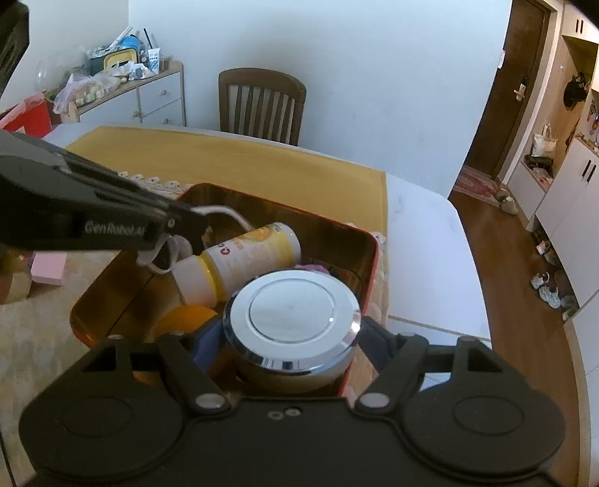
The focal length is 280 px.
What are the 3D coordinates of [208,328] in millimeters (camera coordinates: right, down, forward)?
(-37, 31, 114)

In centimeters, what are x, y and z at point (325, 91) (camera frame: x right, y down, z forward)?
(13.0, -64.8, 96.1)

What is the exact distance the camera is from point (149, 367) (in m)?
0.08

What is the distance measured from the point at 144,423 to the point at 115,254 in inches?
11.00

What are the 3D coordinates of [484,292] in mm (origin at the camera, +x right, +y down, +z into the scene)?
(1068, 200, 1285)

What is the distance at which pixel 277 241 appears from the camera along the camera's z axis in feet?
0.75

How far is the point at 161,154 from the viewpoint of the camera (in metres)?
0.42

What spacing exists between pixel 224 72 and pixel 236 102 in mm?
151

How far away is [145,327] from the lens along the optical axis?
0.692 feet

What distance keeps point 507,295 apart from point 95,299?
1807 mm

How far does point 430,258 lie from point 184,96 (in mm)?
1268

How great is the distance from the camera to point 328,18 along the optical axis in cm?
73.9

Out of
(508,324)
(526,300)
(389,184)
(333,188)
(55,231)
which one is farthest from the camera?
(526,300)

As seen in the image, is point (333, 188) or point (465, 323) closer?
point (465, 323)

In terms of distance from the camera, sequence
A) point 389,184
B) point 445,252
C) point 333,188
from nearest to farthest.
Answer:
point 445,252 → point 333,188 → point 389,184

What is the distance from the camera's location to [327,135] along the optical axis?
1093 millimetres

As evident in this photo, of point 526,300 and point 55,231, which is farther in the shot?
point 526,300

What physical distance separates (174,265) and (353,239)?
149 mm

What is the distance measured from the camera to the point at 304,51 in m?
0.86

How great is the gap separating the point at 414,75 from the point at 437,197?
0.73 m

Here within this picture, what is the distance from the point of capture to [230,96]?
1.05 metres

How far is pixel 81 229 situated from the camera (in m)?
0.07
